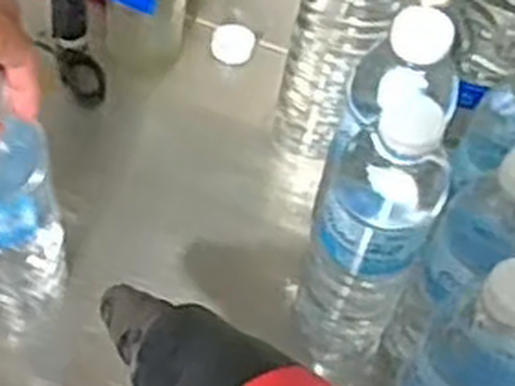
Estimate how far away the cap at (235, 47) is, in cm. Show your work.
Opposite edges: (209, 45), (255, 45)
True size ≈ 3.5 cm
Apparent size = 255 − 209 = 46 px
Focal length ≈ 1020 px
Depth = focal length × true size ÷ apparent size = 1020 × 3.5 ÷ 46 = 77.6 cm
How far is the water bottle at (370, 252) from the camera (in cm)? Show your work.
Opposite edges: (432, 98), (310, 361)
True size ≈ 17.0 cm
Apparent size = √((432 − 310)² + (361 − 98)²) = 290 px
Depth = focal length × true size ÷ apparent size = 1020 × 17.0 ÷ 290 = 59.8 cm
